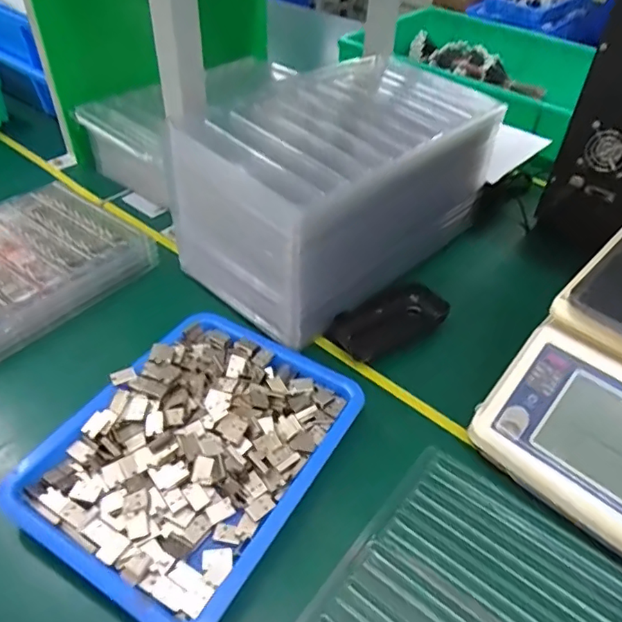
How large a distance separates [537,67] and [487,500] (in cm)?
80.9

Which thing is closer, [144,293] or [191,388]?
[191,388]

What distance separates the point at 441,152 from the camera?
47.4cm

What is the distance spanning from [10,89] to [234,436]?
0.73 m

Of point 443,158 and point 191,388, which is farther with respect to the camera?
point 443,158

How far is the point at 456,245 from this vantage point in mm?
639

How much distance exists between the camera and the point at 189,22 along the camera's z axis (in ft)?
1.54

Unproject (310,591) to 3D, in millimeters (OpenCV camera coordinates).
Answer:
(0, 177, 341)

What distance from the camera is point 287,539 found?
0.37 metres

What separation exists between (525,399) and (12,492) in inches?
13.98

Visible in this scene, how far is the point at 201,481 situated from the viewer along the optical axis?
372 mm

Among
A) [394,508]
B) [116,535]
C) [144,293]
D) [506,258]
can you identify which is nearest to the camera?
[116,535]

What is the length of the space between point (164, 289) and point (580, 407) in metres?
0.39

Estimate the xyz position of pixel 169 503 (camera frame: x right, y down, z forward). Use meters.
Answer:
(-0.095, 0.129, 0.361)

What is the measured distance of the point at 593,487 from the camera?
35.7 centimetres

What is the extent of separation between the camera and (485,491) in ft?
1.28

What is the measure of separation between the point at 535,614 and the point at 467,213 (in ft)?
1.27

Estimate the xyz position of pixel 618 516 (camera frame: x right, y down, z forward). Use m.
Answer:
(0.197, 0.132, 0.347)

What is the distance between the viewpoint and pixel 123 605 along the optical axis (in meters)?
0.32

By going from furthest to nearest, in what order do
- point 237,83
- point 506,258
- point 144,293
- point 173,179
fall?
point 237,83 > point 506,258 > point 144,293 > point 173,179

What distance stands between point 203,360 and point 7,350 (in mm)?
177

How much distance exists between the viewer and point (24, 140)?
0.84 meters
